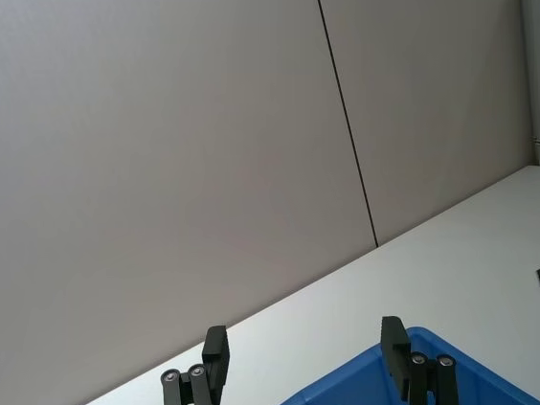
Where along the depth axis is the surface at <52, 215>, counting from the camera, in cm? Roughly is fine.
Roughly 44 centimetres from the viewpoint.
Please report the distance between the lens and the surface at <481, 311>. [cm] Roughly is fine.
I'd estimate 42 centimetres.
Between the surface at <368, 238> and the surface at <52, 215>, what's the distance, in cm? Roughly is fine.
Best guess: 46 centimetres.
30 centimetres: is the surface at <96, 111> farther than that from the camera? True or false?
true
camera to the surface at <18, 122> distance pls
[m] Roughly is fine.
About 0.41 metres.
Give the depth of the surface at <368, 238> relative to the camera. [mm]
Depth: 636 millimetres.
